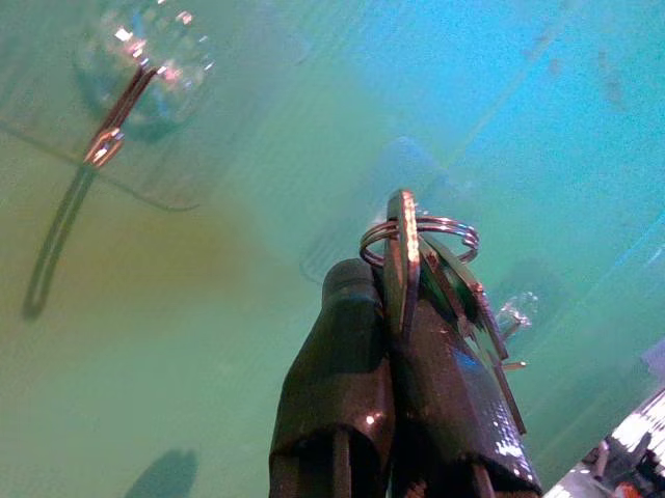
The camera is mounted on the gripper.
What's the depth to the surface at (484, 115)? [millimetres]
124
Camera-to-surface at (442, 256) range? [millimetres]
91
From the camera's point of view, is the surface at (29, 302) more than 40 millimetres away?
yes
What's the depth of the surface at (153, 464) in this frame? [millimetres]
138
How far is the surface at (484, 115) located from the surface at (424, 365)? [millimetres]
88
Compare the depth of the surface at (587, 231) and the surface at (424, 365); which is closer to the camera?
surface at (424, 365)
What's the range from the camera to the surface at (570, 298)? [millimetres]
191
